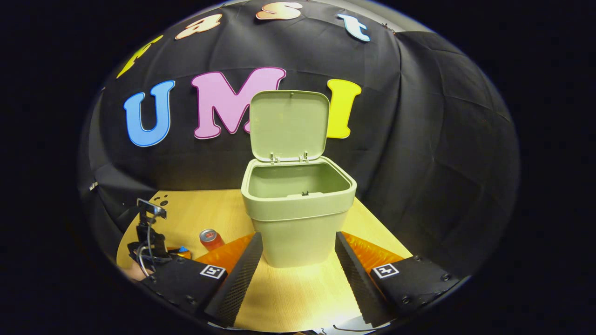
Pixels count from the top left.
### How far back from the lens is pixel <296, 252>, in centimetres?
29.3

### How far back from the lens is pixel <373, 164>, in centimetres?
78.8

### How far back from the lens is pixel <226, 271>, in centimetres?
6.5

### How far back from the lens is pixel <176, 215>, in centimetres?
47.6

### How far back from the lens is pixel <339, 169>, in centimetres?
32.4

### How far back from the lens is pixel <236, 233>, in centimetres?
45.0

